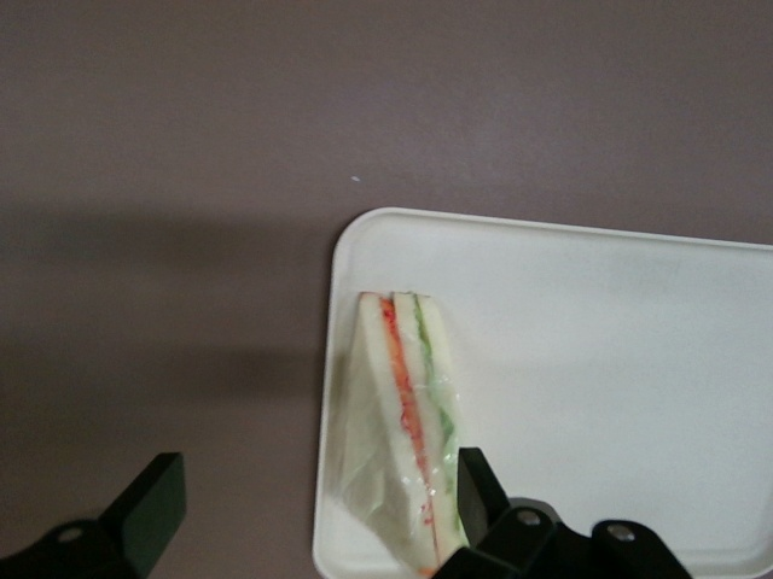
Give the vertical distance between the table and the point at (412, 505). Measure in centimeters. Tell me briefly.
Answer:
Its height is 9.3 cm.
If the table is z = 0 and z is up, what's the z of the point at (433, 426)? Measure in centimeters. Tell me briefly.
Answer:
Its height is 6.3 cm.
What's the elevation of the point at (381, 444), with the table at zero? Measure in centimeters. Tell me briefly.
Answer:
It's 6.1 cm up.
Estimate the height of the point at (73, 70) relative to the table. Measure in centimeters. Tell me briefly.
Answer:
It's 0.0 cm up.
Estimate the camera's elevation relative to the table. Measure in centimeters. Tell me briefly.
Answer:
The camera is at 28.6 cm.
